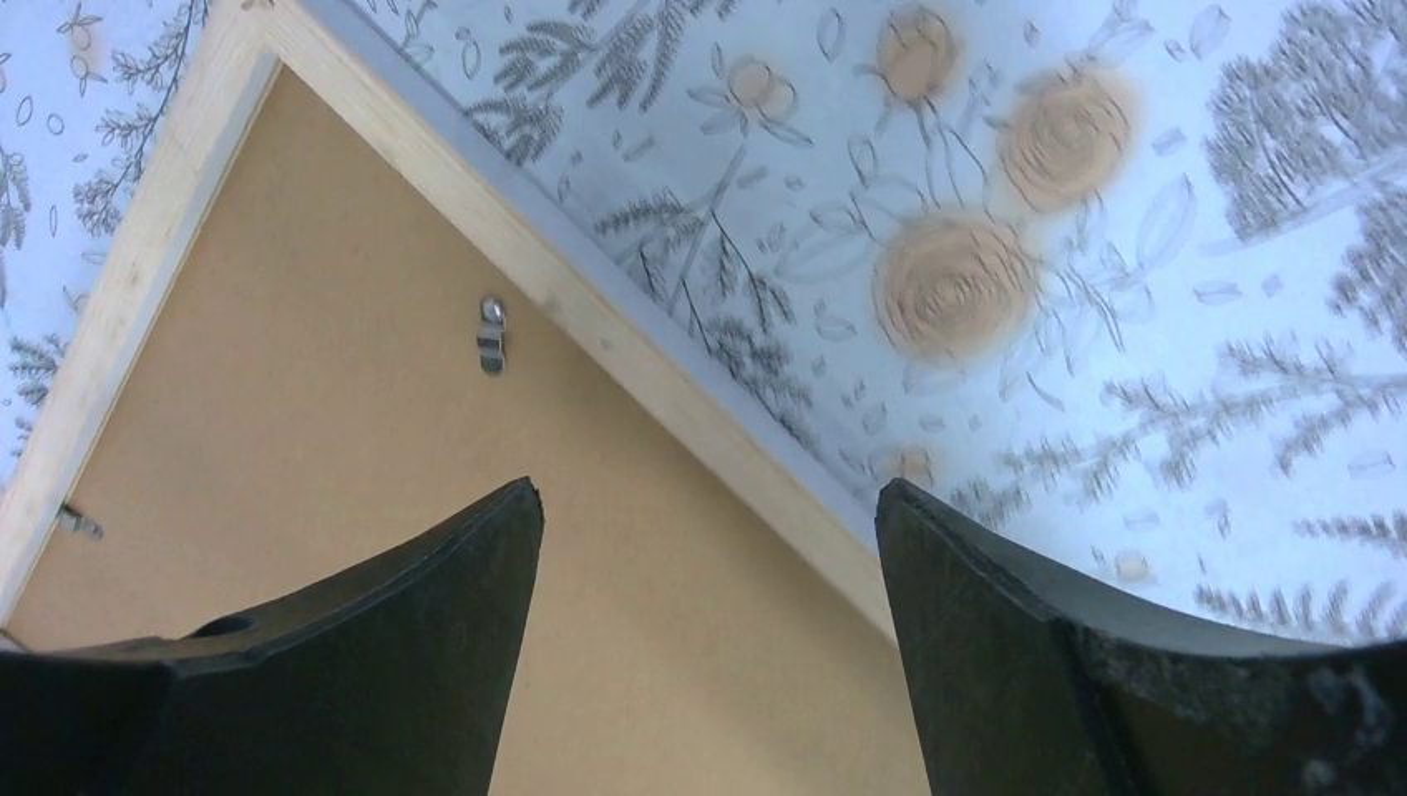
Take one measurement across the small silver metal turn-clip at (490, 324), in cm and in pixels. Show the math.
True size ≈ 2.3 cm
Endpoints: (489, 373), (492, 297)
Size in the image = √((492 − 489)² + (373 − 297)²) = 76 px
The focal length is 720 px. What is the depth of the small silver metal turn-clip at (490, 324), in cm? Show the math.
Depth = focal length × true size / size in the image = 720 × 2.3 / 76 = 21.8 cm
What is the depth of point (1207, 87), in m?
0.153
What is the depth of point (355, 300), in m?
0.216
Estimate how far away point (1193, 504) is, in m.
0.186
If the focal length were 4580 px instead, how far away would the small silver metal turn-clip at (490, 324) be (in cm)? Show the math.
Depth = focal length × true size / size in the image = 4580 × 2.3 / 76 = 138.6 cm
